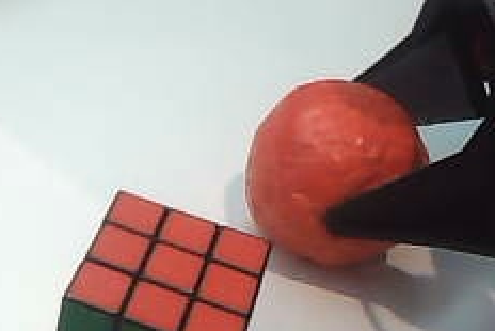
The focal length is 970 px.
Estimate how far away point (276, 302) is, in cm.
39.1
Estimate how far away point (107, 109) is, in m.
0.471
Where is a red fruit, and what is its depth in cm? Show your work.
Position in the image: (336, 139)
Edge pixels: (295, 253), (366, 86)
Size in the image = sqrt((366 - 295)**2 + (253 - 86)**2) = 181 px
Real size ~ 7.3 cm
Depth = focal length * real size / size in the image = 970 * 7.3 / 181 = 39.1 cm
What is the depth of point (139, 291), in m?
0.305
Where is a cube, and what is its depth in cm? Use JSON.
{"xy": [156, 310], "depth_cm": 30.0}
